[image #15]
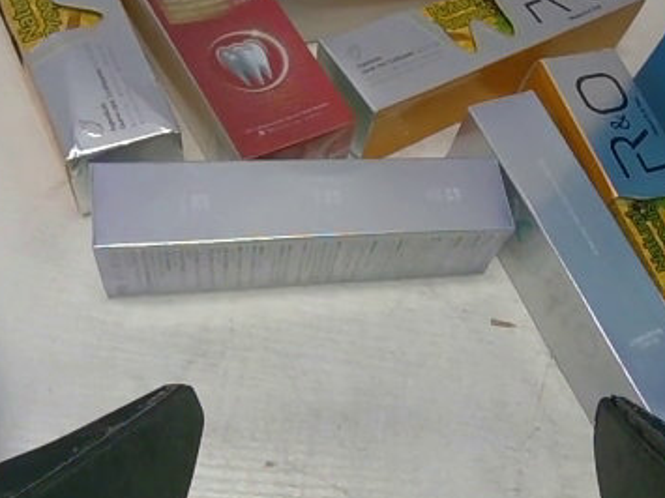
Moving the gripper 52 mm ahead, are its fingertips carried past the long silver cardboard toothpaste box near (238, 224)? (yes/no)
No.
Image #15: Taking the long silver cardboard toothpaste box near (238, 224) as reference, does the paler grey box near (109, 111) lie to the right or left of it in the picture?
left
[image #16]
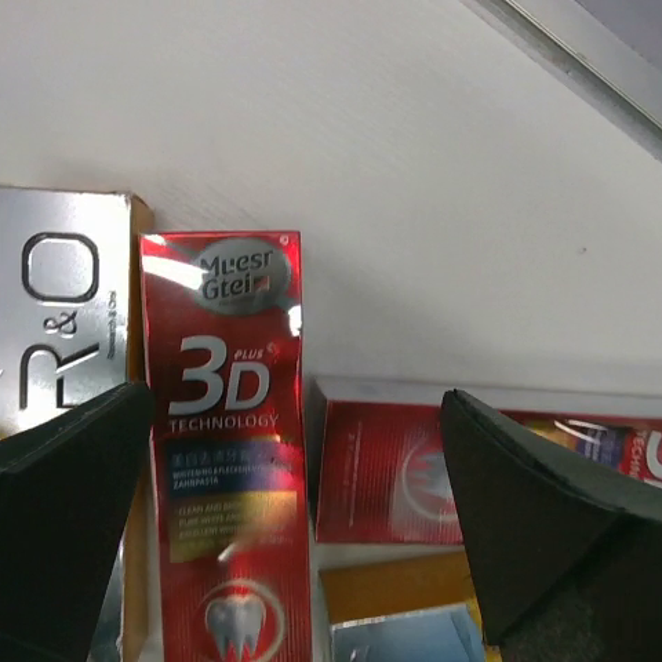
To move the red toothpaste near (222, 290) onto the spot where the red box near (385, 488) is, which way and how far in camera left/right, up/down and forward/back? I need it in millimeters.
right by 59, down by 73 and forward by 11
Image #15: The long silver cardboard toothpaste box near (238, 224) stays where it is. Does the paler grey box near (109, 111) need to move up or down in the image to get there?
down
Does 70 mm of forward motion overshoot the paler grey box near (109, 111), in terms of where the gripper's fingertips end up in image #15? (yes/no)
No.
